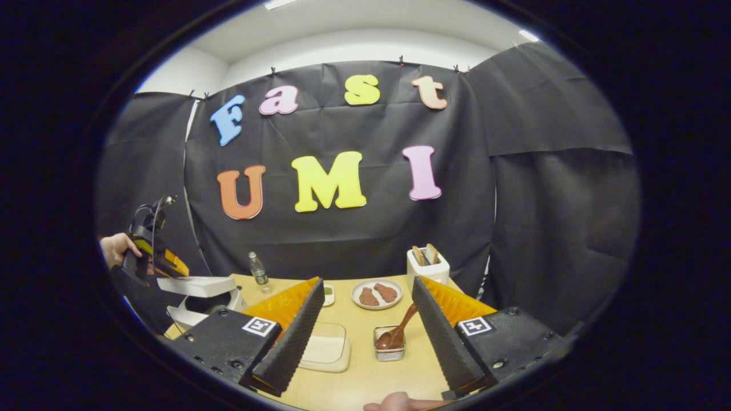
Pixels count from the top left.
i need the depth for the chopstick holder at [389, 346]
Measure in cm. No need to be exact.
approx. 31cm

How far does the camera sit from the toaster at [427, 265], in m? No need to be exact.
approx. 0.62m

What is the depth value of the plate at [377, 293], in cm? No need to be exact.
approx. 65cm

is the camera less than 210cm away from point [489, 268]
yes

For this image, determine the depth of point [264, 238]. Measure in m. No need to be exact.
approx. 0.85m

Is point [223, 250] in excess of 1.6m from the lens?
no

